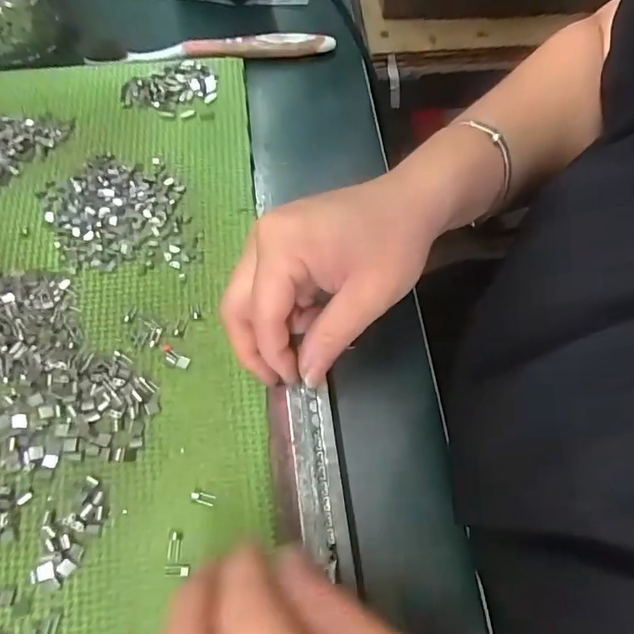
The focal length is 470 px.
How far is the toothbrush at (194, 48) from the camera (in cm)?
35.4
